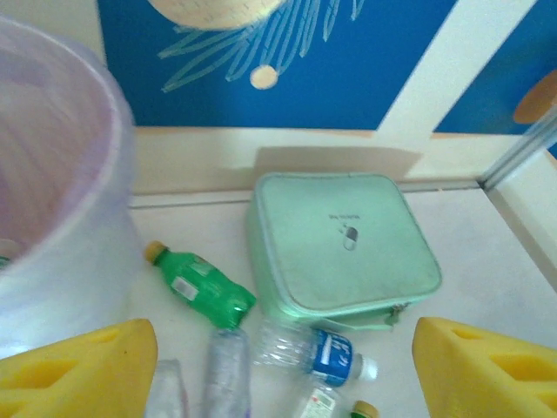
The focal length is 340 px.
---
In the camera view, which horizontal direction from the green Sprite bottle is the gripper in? right
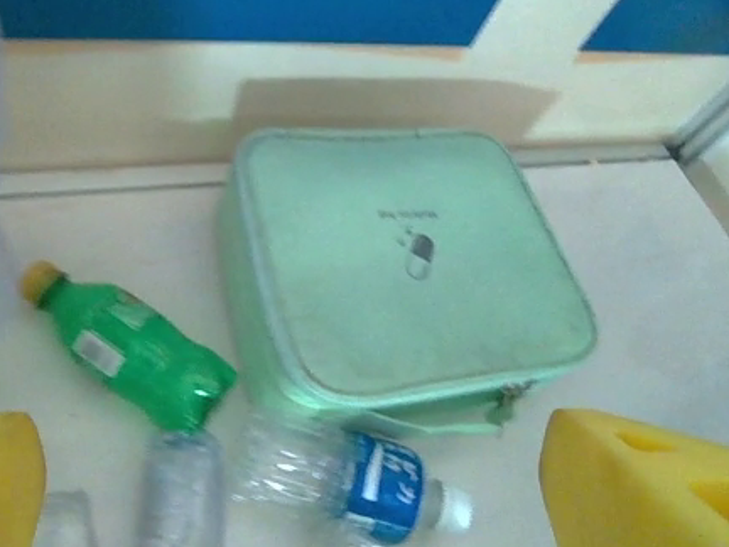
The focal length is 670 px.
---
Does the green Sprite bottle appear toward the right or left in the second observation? left
